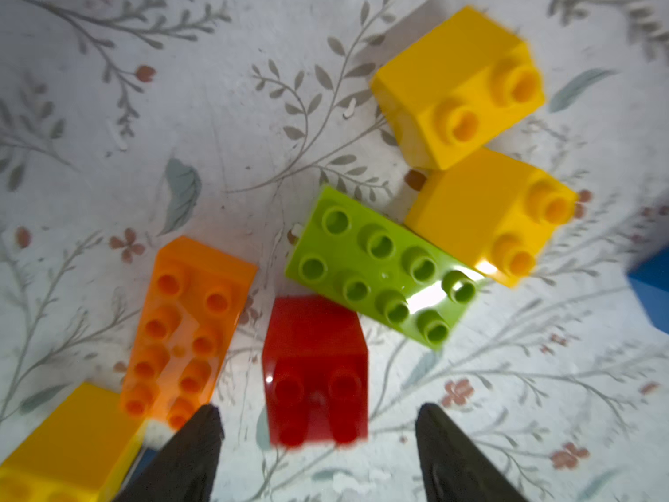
Depth estimate for the red brick located at (x=314, y=370), please.

~3.4 inches

If I'm looking through this camera, how far away is the yellow brick located at (x=491, y=212)?

~3.4 inches

Estimate the camera's range to the lime green brick located at (x=381, y=268).

~3.8 inches

Camera-to-orange brick located at (x=188, y=323) range?

~3.9 inches

From the camera, how far is point (x=372, y=161)?

~4.1 inches

How far into the scene is point (x=153, y=437), counting from the camera?

~5.2 inches

Which is further off, point (x=618, y=388) or point (x=226, y=329)?

point (x=618, y=388)

How far is it from the yellow brick located at (x=491, y=212) over to the orange brick located at (x=188, y=323)?

~4.0 inches

